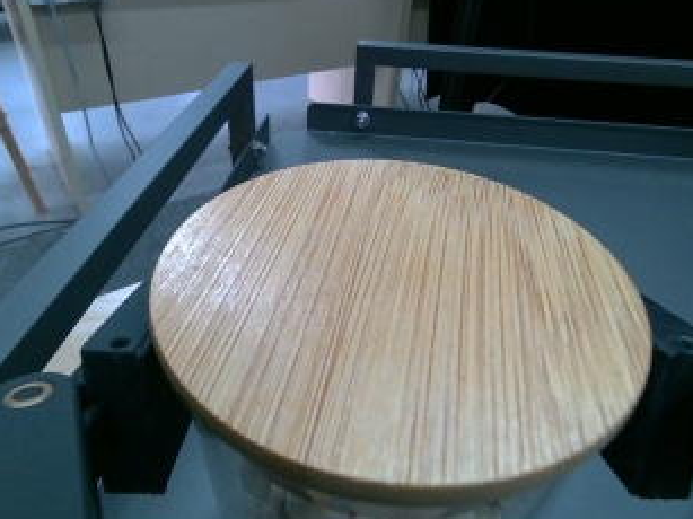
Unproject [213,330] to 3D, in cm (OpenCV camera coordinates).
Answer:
(-1.8, 1.0, 6.7)

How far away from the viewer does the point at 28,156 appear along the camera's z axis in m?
1.758

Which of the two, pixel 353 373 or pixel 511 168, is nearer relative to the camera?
pixel 353 373

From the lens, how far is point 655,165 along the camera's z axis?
285 mm

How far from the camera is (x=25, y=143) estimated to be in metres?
1.845

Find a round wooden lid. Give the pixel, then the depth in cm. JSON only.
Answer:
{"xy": [393, 326], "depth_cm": 6.9}

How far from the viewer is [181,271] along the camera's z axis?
0.077 meters

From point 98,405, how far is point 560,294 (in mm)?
74

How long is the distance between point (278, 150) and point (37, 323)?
0.651 ft

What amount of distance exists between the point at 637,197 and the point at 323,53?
1.433m

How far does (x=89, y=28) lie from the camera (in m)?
1.161

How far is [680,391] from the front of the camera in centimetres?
7.5

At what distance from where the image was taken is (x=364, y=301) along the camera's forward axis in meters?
0.073

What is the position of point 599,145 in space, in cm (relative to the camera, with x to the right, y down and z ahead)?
(15.0, -6.8, 29.5)

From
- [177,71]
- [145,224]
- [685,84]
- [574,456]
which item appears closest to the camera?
[574,456]

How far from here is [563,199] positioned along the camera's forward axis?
0.248 meters

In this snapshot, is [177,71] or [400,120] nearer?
[400,120]
